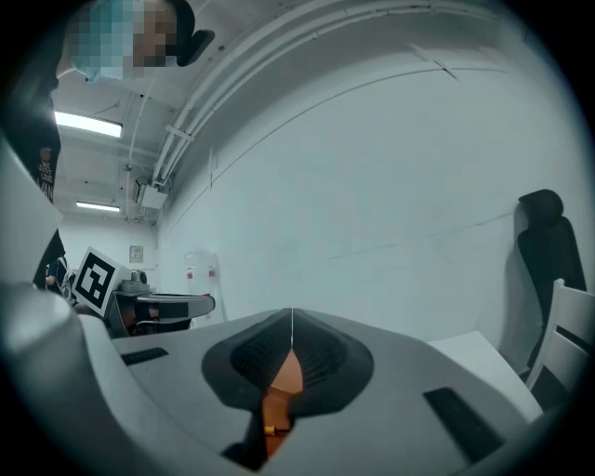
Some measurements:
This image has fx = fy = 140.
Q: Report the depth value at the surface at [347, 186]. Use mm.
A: 674
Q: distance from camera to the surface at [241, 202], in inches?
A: 42.6
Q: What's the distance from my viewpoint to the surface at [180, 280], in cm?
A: 175.9
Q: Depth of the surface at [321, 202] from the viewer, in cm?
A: 73.9
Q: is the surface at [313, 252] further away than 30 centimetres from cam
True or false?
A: True.
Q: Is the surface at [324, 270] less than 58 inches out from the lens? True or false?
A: True.
